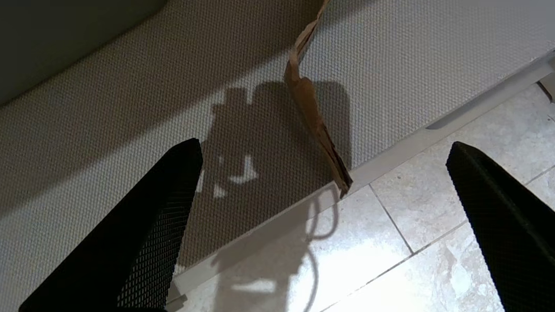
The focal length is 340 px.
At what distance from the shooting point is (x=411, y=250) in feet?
1.909

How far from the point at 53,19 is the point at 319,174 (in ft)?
0.466

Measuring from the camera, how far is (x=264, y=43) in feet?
0.649

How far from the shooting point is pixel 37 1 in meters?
0.148

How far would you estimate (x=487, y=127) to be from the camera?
620 millimetres

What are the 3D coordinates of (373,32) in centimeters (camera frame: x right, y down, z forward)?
(5.5, -7.1, 19.6)

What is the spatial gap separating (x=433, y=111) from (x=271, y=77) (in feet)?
0.300

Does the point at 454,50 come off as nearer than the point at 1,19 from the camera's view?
No

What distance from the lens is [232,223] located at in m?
0.178

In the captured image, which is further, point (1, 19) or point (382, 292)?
point (382, 292)

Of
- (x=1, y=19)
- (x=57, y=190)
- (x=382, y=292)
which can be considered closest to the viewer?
(x=1, y=19)

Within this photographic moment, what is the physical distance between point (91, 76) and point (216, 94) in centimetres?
7.1

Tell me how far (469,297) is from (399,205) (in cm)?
19.1

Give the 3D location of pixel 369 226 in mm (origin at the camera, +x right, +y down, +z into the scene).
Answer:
(163, 125, 596)

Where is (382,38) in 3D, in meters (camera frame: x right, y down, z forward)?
(0.060, -0.068, 0.195)

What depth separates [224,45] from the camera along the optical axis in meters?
0.199

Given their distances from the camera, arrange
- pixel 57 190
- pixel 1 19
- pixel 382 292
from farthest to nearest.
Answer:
1. pixel 382 292
2. pixel 57 190
3. pixel 1 19

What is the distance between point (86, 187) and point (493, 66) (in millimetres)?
232

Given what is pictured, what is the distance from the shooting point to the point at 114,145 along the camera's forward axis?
0.190m

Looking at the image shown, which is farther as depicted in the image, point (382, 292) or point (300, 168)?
point (382, 292)

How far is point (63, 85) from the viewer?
0.649 feet

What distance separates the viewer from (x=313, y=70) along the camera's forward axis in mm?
194

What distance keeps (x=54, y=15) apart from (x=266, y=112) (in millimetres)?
105
